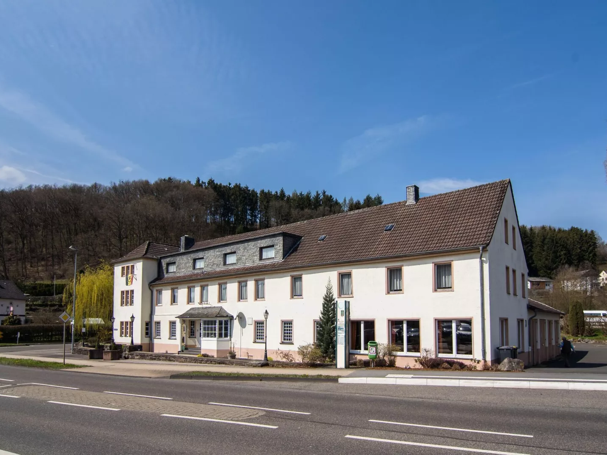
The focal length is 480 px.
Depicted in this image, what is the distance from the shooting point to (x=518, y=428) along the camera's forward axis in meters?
9.21

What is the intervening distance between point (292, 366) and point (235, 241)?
13.0m

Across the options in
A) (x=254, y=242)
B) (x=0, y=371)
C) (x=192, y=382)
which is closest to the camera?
(x=192, y=382)

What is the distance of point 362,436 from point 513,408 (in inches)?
201

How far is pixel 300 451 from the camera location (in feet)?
24.7

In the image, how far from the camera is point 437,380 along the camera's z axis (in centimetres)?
1577

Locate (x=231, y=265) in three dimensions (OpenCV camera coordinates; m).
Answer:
(-5.22, 2.77, 34.93)

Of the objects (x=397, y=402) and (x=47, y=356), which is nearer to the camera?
(x=397, y=402)

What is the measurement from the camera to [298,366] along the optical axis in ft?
78.8

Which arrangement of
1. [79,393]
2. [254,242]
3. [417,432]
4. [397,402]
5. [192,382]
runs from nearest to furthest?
[417,432], [397,402], [79,393], [192,382], [254,242]

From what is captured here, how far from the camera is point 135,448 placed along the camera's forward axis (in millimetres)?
7828

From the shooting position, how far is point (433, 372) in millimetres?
19948

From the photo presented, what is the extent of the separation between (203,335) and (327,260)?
40.6ft

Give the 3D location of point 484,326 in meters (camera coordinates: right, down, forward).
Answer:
(8.01, 4.40, 21.54)

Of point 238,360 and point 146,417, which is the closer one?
point 146,417

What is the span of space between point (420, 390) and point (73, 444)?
1016 centimetres

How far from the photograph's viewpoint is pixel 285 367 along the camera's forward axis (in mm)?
24251

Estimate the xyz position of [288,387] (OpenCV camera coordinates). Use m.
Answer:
(-0.53, 5.66, 17.09)

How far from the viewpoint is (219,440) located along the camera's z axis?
8329 millimetres

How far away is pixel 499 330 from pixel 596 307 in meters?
59.3

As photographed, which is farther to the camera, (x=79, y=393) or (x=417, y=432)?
(x=79, y=393)

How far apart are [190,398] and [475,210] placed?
1719 centimetres

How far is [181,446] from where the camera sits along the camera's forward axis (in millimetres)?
7911
